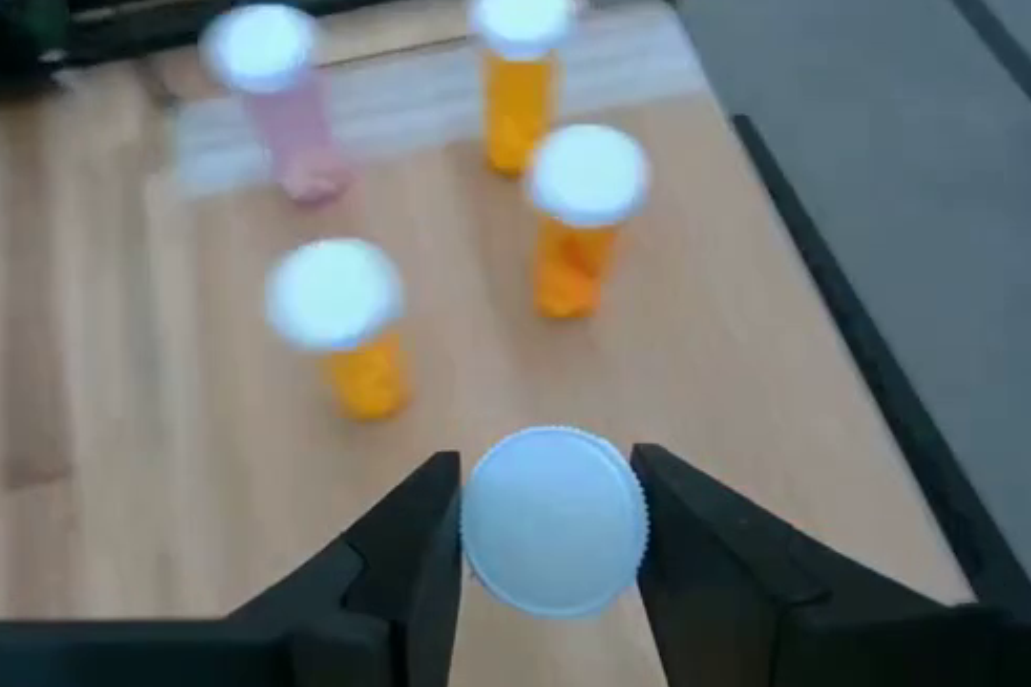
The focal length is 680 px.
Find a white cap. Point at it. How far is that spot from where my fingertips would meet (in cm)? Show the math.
Where the fingertips would meet: pixel (544, 479), depth ≈ 10.9 cm
White cap: pixel (553, 494), depth ≈ 9.3 cm
Forward = object depth − fingertip depth = 9.3 − 10.9 = -1.6 cm
Right of the fingertips ≈ 0.0 cm
Down from the fingertips ≈ -0.1 cm
Total distance = √(forward² + right² + down²) = √((-1.6)² + 0.0² + (-0.1)²) = 1.6 cm
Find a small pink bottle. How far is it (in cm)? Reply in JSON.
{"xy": [259, 43], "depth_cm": 18.1}
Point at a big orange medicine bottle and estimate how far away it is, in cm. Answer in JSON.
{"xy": [534, 19], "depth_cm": 18.5}
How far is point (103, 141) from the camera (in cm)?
43.2
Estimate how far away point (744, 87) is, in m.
1.561
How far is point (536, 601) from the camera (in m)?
0.090
